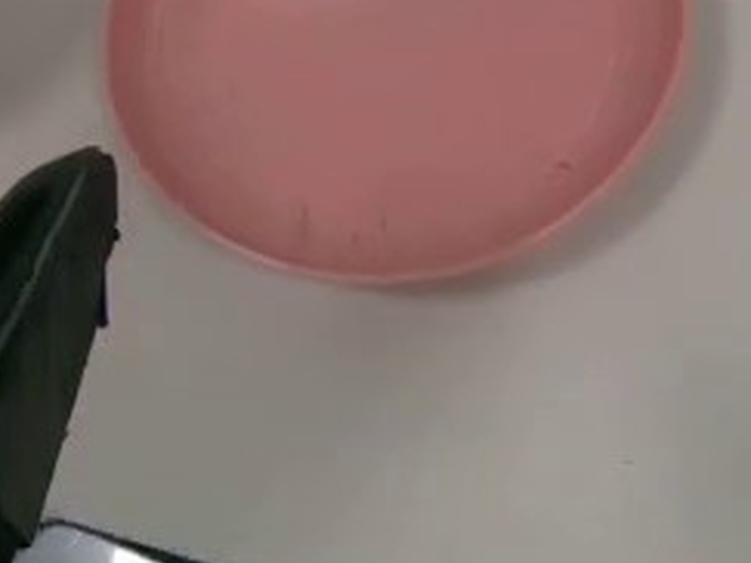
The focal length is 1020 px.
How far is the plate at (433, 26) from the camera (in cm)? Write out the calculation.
Physical size ≈ 18.0 cm
Edge pixels: (106, 26), (690, 26)
Apparent size = 690 − 106 = 584 px
Depth = focal length × physical size ÷ apparent size = 1020 × 18.0 ÷ 584 = 31.4 cm
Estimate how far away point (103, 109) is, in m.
0.32
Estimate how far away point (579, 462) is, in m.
0.27
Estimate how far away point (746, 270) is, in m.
0.28
